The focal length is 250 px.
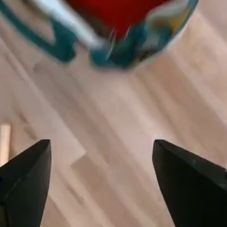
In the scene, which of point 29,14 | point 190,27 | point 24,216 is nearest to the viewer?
point 24,216

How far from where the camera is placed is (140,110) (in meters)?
0.332

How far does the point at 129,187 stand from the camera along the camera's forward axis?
1.142 feet

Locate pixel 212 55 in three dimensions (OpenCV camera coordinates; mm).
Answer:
(117, -70, 311)

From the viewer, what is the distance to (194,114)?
32.2 centimetres

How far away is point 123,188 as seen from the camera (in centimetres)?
35.0

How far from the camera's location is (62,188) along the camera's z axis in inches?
14.31

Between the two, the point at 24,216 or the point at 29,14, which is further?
the point at 29,14

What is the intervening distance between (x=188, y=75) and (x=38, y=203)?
10.76 inches

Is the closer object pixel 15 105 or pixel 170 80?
pixel 170 80

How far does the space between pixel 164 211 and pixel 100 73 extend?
7.96 inches

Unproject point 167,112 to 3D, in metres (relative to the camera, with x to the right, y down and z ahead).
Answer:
(0.067, -0.002, 0.327)

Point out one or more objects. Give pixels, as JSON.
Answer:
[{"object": "bag", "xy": [93, 6]}]

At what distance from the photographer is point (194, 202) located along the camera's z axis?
3.14 inches

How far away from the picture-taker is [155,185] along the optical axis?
341 millimetres

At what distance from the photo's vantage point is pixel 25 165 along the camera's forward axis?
0.076 metres

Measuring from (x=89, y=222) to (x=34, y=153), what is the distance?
0.312m

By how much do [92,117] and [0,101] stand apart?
147 millimetres
